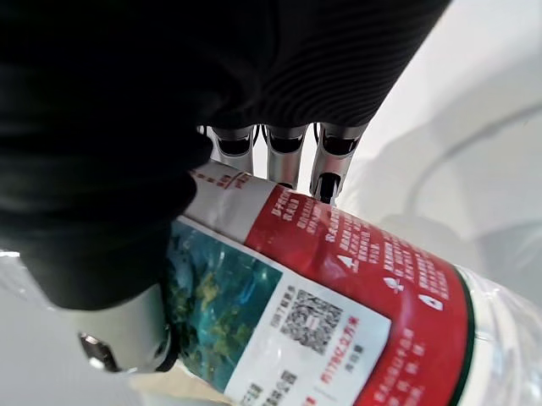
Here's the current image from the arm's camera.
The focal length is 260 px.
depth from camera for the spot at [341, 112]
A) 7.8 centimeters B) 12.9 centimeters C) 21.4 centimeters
A
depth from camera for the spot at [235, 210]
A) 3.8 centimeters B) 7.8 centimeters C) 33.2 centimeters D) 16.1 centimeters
B
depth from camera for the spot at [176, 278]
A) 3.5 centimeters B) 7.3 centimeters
B
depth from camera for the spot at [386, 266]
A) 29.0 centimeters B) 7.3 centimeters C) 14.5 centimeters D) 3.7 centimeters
B
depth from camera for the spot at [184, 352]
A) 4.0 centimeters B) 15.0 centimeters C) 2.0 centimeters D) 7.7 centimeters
D
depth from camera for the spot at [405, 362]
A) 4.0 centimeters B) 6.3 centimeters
B
